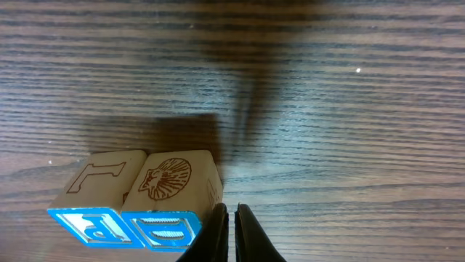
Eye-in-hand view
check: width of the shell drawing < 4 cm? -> Yes
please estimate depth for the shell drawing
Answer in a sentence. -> The shell drawing sits about 9.2 cm away.
